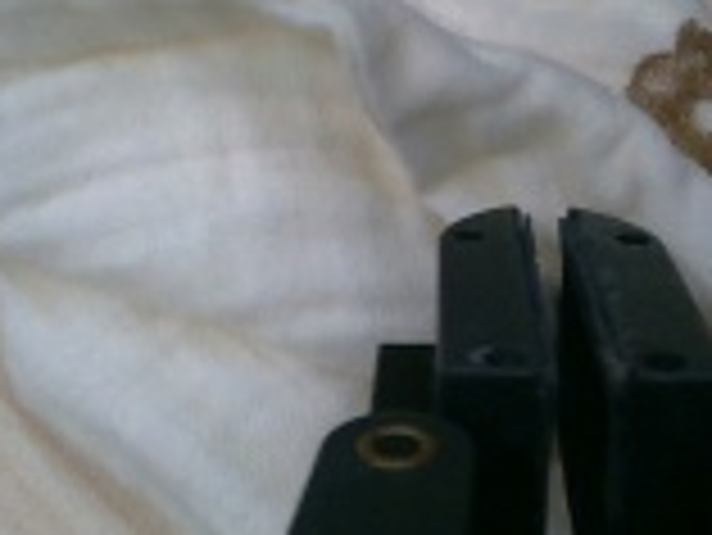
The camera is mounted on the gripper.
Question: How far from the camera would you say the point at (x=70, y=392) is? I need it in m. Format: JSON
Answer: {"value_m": 0.102}

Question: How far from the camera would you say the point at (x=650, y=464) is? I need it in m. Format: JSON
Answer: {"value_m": 0.071}

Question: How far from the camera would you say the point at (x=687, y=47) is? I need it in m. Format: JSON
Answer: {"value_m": 0.114}

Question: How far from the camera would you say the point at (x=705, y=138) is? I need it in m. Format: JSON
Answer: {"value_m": 0.108}

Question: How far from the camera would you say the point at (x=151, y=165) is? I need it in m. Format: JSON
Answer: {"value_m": 0.097}

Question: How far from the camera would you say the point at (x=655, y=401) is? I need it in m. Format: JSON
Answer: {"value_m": 0.071}

